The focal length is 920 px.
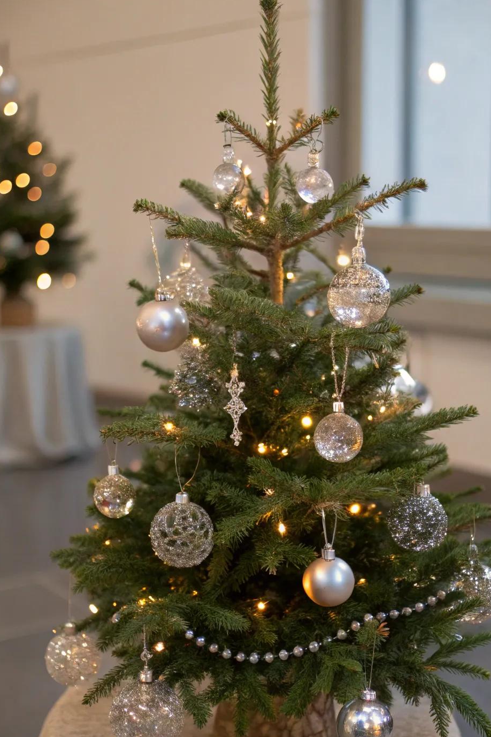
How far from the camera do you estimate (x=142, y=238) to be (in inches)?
225

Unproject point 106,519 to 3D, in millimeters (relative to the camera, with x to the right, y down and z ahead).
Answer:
(-217, 237, 1436)

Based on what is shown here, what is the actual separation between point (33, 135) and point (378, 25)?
2002mm

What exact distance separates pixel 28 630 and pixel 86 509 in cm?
165

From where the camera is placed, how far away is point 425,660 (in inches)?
49.4

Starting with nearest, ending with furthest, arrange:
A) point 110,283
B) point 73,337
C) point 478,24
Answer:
point 478,24
point 73,337
point 110,283

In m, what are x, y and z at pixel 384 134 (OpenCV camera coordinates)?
(0.69, -1.17, 4.59)

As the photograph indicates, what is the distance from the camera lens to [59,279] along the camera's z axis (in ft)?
17.2

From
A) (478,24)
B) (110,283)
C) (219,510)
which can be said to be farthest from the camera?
(110,283)

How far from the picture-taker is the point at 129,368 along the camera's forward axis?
19.5 ft

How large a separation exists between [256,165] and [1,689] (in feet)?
10.5

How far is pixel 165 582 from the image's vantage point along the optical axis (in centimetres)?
134

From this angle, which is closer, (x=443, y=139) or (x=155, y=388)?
(x=443, y=139)

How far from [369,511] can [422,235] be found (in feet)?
10.1

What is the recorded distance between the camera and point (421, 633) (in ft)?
4.16

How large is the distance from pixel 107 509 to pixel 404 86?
12.2 feet

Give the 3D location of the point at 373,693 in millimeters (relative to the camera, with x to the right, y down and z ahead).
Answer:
(166, 420, 1186)

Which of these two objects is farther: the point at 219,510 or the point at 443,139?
the point at 443,139

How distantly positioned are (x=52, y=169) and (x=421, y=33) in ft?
7.01

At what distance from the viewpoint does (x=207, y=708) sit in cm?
117

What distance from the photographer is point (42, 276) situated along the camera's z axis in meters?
5.10

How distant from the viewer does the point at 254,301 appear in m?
1.16
